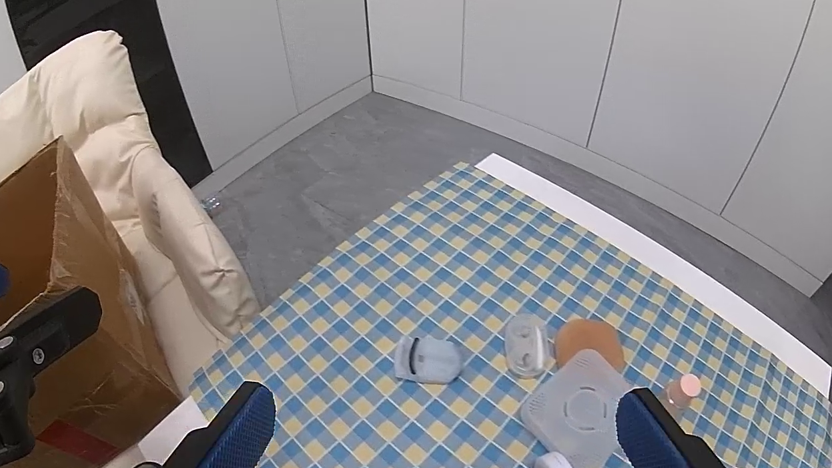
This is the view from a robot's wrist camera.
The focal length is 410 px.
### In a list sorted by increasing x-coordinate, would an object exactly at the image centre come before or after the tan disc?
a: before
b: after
a

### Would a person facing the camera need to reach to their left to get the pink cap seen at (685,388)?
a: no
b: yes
b

